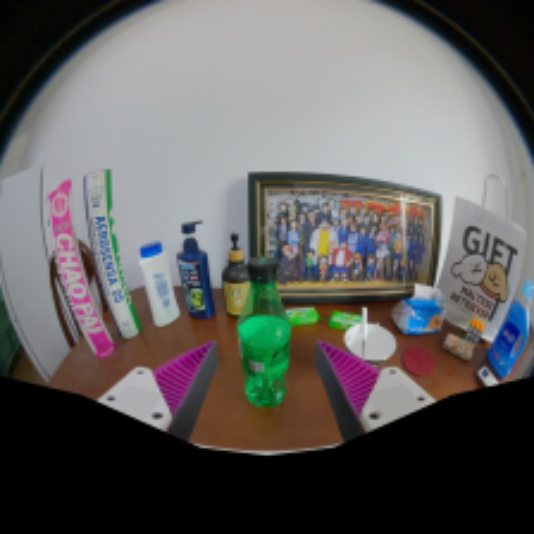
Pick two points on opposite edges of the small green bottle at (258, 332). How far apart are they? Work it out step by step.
Actual span ≈ 5.7 cm
Opposite edges: (239, 332), (289, 332)
Apparent span = 289 - 239 = 50 px
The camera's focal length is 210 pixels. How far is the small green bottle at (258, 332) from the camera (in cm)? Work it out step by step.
Distance from the camera = focal length · actual span / apparent span = 210 · 5.7 / 50 = 23.9 cm
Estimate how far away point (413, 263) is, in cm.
54.1
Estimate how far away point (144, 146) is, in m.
0.508
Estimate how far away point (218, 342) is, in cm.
43.7
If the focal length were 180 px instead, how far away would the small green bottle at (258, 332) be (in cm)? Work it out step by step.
Distance from the camera = focal length · actual span / apparent span = 180 · 5.7 / 50 = 20.5 cm
